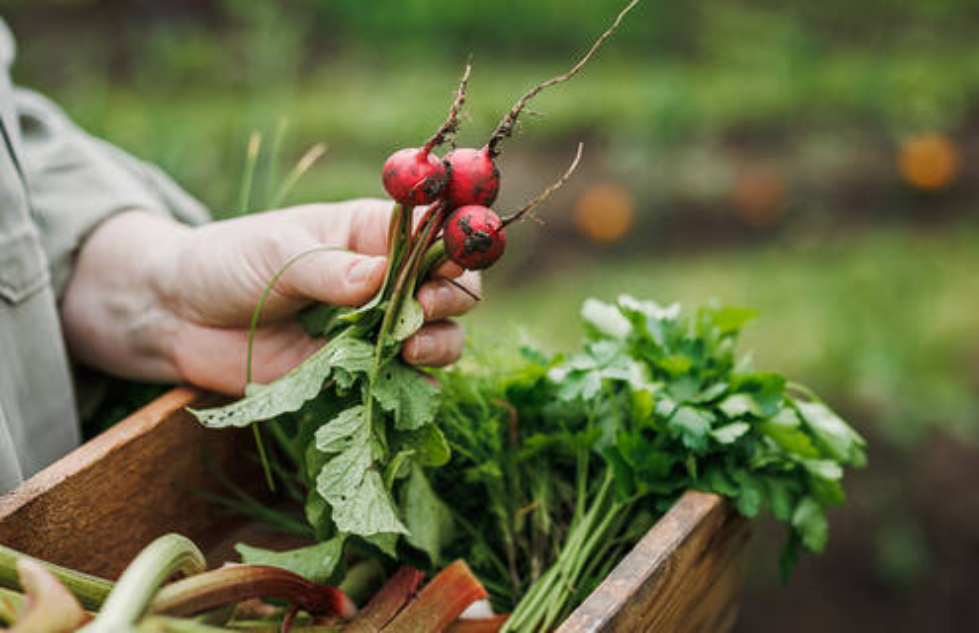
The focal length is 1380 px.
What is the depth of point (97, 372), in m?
0.80
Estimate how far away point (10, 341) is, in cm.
68.7
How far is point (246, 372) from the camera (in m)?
0.71
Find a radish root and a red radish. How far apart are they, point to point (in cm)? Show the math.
Radish root: pixel (451, 117), depth ≈ 57.6 cm
Red radish: pixel (414, 177), depth ≈ 57.6 cm
Gap in the image plane ≈ 2.9 cm
Depth gap = 57.6 - 57.6 = 0.0 cm
Straight-line distance = sqrt(gap in the image plane^2 + depth gap^2) = sqrt(2.9^2 + 0.0^2) = 2.9 cm
